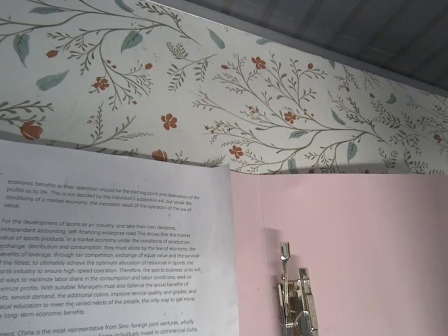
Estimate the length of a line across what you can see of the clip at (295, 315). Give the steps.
True size ~ 3.0 cm
Endpoints: (281, 318), (315, 313)
Size in pixels = sqrt((315 - 281)**2 + (318 - 313)**2) = 34 px
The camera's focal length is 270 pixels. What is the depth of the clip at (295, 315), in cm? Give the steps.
Depth = focal length * true size / size in pixels = 270 * 3.0 / 34 = 23.8 cm
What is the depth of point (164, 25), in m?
0.30
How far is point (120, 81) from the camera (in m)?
0.26
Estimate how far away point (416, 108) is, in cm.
41.2
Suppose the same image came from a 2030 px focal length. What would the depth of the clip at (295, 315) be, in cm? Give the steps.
Depth = focal length * true size / size in pixels = 2030 * 3.0 / 34 = 179.1 cm
